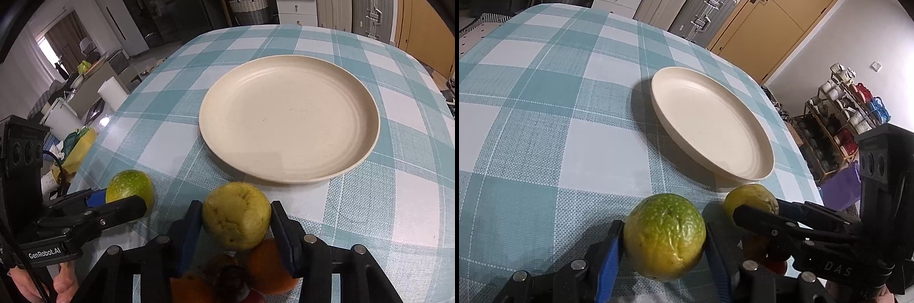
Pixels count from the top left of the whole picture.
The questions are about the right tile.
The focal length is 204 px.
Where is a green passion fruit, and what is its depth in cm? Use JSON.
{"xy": [664, 235], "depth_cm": 9.5}
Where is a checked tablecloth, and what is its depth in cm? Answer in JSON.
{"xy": [514, 137], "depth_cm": 13.5}
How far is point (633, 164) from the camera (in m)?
0.18
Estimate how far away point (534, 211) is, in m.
0.12
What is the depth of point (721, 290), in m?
0.08
